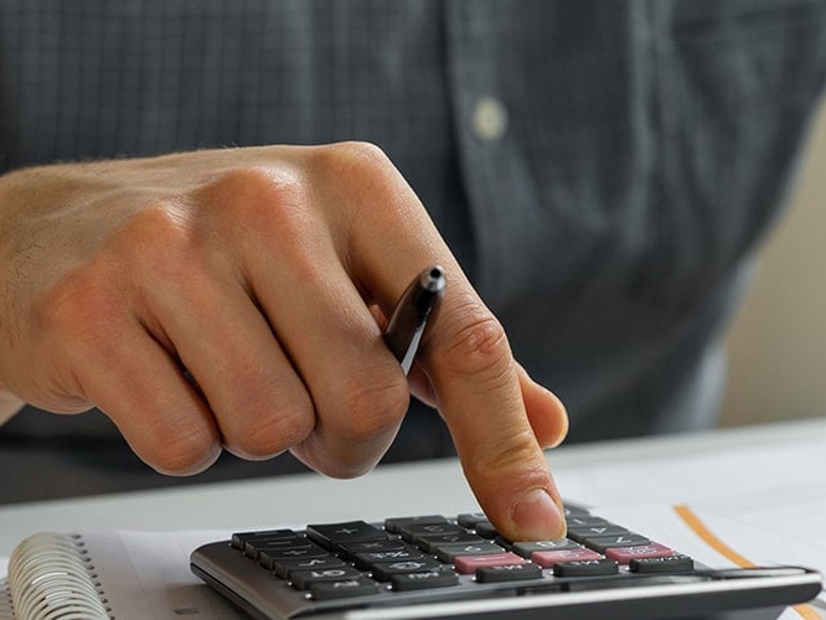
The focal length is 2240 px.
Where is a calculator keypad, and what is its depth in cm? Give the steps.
Position in the image: (447, 554)
Opposite edges: (235, 546), (690, 558)
Size in pixels = √((690 − 235)² + (558 − 546)²) = 455 px
True size ≈ 10.0 cm
Distance = focal length × true size ÷ size in pixels = 2240 × 10.0 ÷ 455 = 49.2 cm
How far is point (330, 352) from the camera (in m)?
0.496
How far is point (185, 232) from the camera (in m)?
0.501
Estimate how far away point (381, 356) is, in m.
0.501
